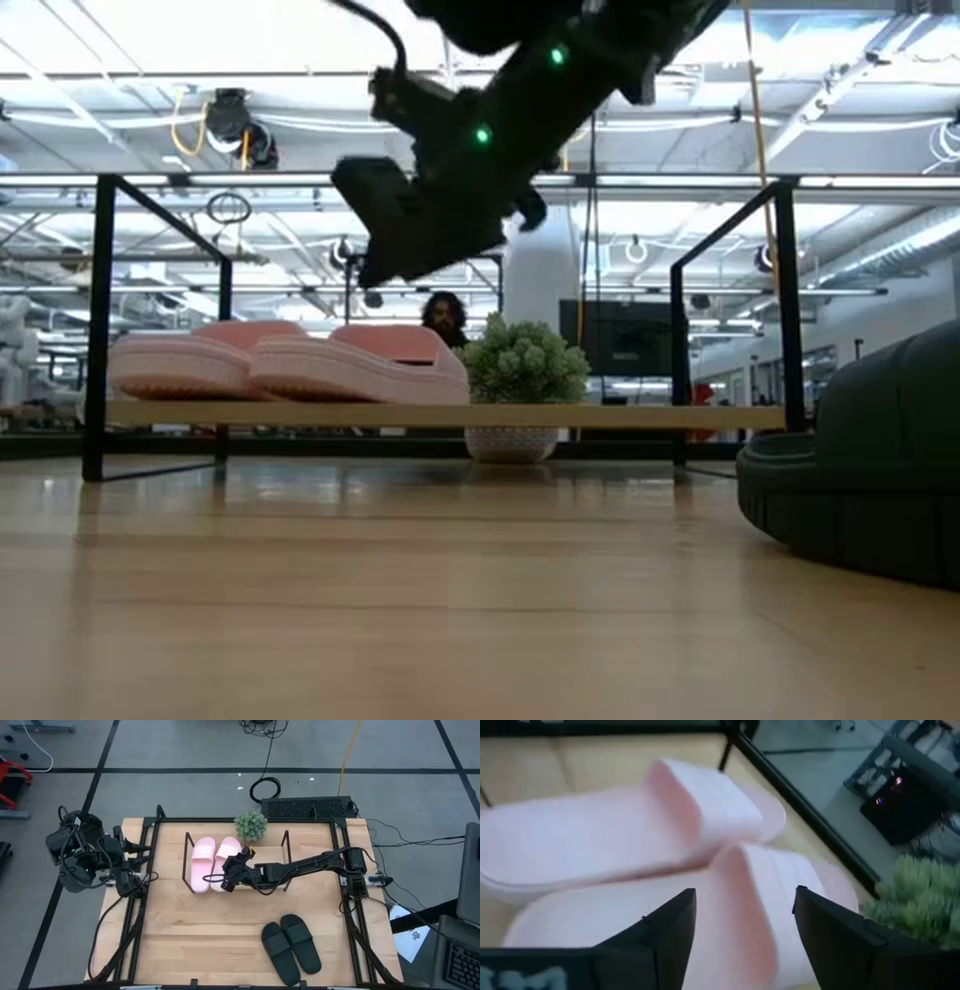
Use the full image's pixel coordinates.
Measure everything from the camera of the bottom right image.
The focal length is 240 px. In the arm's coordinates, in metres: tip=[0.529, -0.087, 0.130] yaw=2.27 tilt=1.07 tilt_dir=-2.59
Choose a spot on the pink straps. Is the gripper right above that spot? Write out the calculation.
Pink straps: pixel (705, 825)
Where the gripper would land: (714, 939)
Offset right in the image ≈ -0.015 m
Offset up in the image ≈ 0.072 m
Image right, in the arm's axes = (cos(yaw), sin(yaw)) = (cos(2.27), sin(2.27)) = (-0.644, 0.765)
Image up, in the arm's axes = (-sin(yaw), cos(yaw)) = (-0.765, -0.644)
Move = offset right × image right + offset up × image up = -0.015 × (-0.644, 0.765) + 0.072 × (-0.765, -0.644) = (-0.045, -0.058) m
Goal = tip + move = (0.529, -0.087) + (-0.045, -0.058) = (0.484, -0.145) m
Length of the move = √((-0.045)² + (-0.058)²) = 0.073 m
Lined up (within 0.02 m)? 0.073 ≥ 0.02, so no
